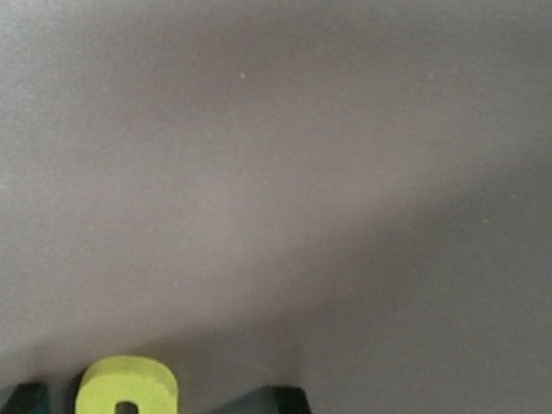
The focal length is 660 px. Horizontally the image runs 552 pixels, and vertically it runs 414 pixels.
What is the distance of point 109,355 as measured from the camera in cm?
15.0

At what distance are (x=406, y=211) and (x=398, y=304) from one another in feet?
0.073

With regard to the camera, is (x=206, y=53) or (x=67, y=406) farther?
(x=67, y=406)

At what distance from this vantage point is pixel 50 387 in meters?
0.151

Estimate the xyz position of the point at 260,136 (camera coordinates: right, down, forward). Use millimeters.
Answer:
(-3, -15, 138)

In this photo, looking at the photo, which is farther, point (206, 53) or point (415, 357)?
point (415, 357)

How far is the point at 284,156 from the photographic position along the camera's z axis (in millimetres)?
140

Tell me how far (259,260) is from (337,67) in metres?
0.045

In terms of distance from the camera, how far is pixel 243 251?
0.146 meters

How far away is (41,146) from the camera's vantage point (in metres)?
0.134

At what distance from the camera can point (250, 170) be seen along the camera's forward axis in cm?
14.0

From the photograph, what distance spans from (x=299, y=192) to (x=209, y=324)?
0.037m

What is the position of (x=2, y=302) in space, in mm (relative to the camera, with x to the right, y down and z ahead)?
(-62, 22, 143)

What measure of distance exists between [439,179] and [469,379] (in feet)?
0.165

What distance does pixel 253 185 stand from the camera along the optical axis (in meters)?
0.141

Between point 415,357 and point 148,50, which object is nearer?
point 148,50

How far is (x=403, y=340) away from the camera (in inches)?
6.15

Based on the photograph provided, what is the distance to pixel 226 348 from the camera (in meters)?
0.152

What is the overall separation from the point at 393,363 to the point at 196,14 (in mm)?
91

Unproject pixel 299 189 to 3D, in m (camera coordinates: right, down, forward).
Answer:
(0.005, -0.004, 0.143)

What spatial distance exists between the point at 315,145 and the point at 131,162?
0.128 feet
